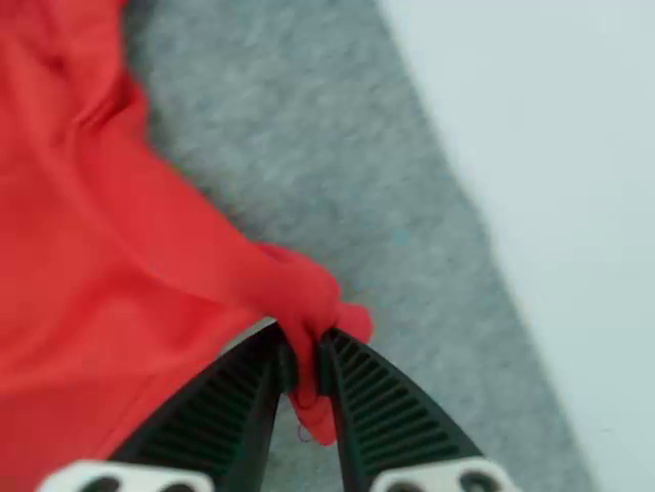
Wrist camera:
**What's the depth of the spot at <626, 414> in this frame? Answer in centimetres.**
34.2 centimeters.

**Along the viewing direction, how far away is the spot at <608, 211>? Answer in centimetres.**
26.9 centimeters.

**Which object, the spot at <263, 19> or the spot at <484, 420>, has more distance to the camera?**
The spot at <484, 420>.

**Which is farther away in this picture, the spot at <591, 293> or the spot at <74, 384>?**
The spot at <591, 293>.

